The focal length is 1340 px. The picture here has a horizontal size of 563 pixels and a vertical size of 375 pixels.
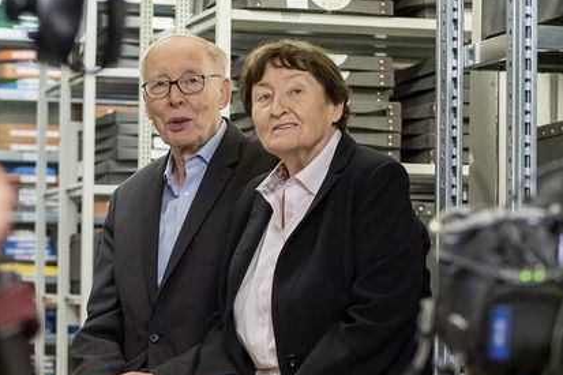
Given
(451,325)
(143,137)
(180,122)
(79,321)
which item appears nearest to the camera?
(451,325)

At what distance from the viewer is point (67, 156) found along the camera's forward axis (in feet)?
17.4

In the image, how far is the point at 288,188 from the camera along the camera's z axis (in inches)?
120

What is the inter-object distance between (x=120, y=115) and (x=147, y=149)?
0.55 metres

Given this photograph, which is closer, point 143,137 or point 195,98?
point 195,98

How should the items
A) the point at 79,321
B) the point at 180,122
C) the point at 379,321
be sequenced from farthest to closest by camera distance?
the point at 79,321, the point at 180,122, the point at 379,321

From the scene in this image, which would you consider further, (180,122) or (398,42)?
(398,42)

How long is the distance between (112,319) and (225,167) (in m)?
0.47

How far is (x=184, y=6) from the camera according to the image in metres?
4.24

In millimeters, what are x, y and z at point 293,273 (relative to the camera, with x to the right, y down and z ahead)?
(26, 185, 2903)

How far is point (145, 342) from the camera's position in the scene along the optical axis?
10.6 feet

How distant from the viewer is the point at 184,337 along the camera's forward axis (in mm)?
3140

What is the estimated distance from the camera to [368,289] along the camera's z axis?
2.82m

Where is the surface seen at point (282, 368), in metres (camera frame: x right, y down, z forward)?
(0.00, 0.39, 2.87)

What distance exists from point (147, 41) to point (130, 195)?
48.4 inches

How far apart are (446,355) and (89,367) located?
91cm

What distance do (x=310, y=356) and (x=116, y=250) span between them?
29.2 inches

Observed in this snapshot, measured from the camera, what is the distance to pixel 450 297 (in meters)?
1.04

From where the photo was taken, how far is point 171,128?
3.38m

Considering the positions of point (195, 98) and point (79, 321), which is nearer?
point (195, 98)

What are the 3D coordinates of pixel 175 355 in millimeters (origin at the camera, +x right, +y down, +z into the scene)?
(-249, 393, 3136)

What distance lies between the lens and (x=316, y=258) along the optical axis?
9.42ft

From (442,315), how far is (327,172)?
6.45 ft
